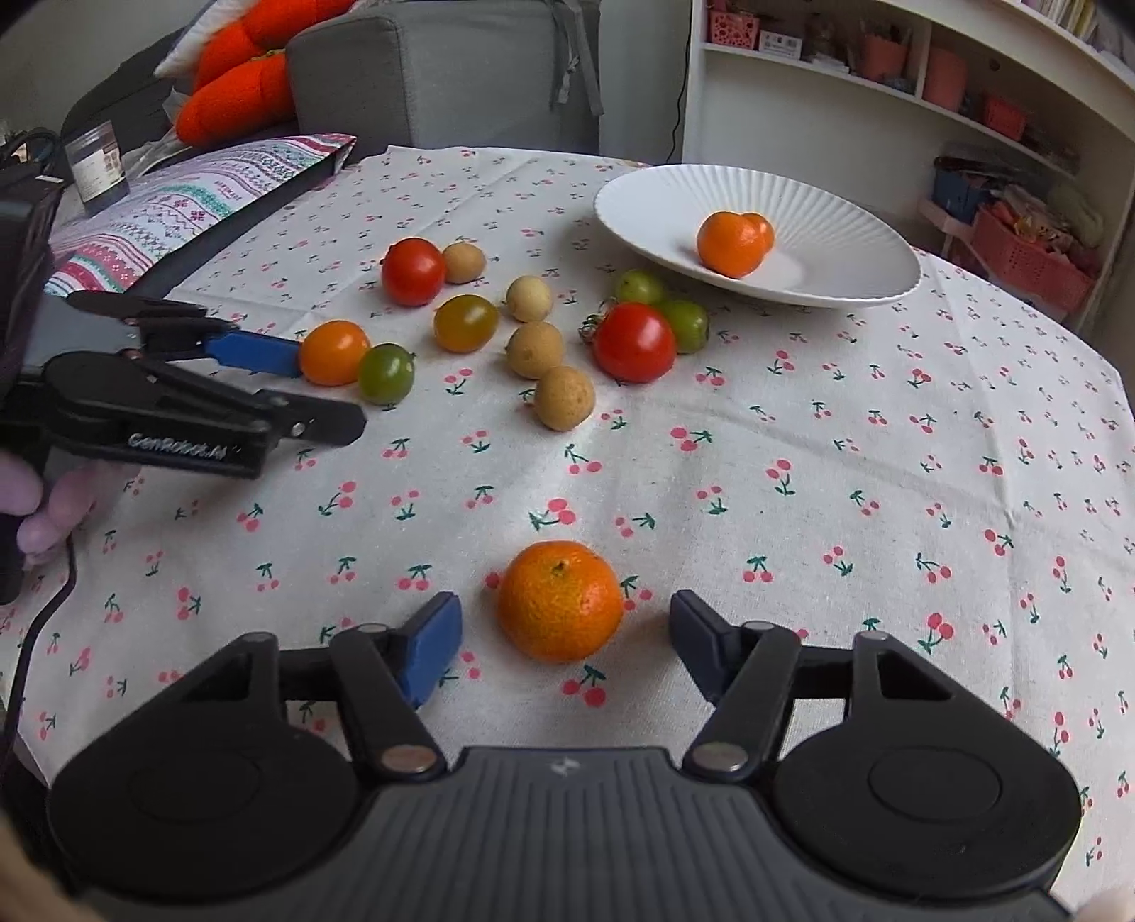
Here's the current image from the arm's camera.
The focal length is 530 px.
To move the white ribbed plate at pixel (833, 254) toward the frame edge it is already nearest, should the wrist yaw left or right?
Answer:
left
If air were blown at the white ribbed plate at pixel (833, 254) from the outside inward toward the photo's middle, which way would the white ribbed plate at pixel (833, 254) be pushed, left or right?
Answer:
left
